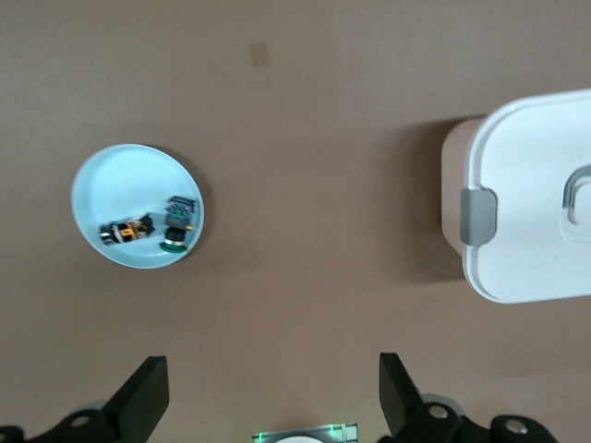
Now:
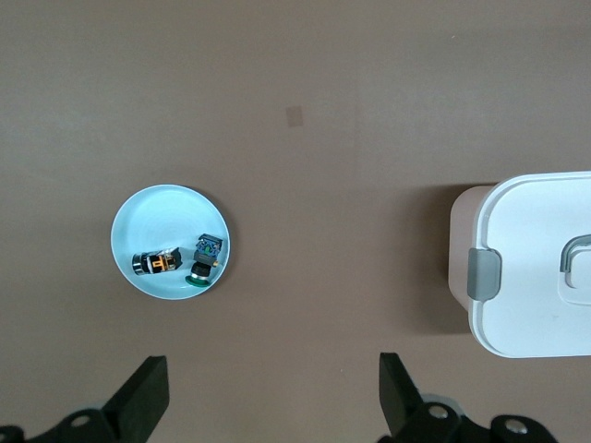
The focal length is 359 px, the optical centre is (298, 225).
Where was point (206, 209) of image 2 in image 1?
[172, 168]
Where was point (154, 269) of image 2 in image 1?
[124, 238]
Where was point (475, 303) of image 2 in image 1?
[469, 248]
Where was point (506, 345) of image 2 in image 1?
[503, 291]
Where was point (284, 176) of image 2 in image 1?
[255, 125]
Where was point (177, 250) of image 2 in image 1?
[148, 216]
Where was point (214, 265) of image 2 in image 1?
[188, 228]
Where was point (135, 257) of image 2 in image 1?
[103, 227]
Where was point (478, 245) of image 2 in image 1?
[471, 185]
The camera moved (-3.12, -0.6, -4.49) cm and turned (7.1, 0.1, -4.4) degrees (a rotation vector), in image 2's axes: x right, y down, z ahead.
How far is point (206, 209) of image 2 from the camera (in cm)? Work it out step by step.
Same point in image 1: (172, 168)
Lens distortion: small
Corrected for the turn = (172, 168) rotated by (-7.1, -0.1, 4.4) degrees = (176, 204)
Parallax in x = 176 − 206 = -30 px
Pixels from centre = 176 − 298 = -122 px
Depth = (focal length × move right − pixels from centre × move ahead) / parallax = (359 × (-3.12) − (-122) × (-4.49)) / (-30) = (-1120.08 − 547.78) / (-30) = -1667.86 / (-30) = 55.6 cm
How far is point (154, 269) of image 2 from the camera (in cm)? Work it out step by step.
Same point in image 1: (124, 238)
Lens distortion: small
Corrected for the turn = (124, 238) rotated by (-7.1, -0.1, 4.4) degrees = (119, 269)
Parallax in x = 119 − 154 = -35 px
Pixels from centre = 119 − 298 = -179 px
Depth = (focal length × move right − pixels from centre × move ahead) / parallax = (359 × (-3.12) − (-179) × (-4.49)) / (-35) = (-1120.08 − 803.71) / (-35) = -1923.79 / (-35) = 55.0 cm
